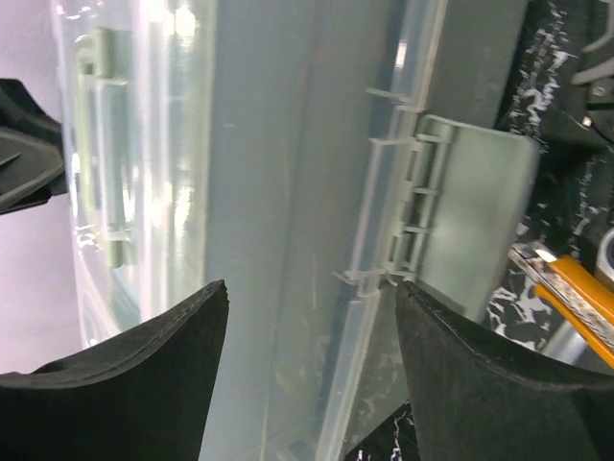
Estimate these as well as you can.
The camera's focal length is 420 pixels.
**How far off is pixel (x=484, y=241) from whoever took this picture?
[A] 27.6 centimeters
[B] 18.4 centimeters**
B

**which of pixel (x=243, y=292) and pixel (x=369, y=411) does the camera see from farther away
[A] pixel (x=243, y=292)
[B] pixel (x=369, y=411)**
B

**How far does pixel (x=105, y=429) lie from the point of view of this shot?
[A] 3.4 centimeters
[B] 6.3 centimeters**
B

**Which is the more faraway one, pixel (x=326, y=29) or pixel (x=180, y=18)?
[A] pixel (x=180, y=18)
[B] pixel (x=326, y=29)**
B

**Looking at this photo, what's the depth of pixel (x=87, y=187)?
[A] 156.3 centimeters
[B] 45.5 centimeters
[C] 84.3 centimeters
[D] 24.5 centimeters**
D

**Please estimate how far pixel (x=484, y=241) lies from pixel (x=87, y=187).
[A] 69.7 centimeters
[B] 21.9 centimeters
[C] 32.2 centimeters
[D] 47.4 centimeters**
B

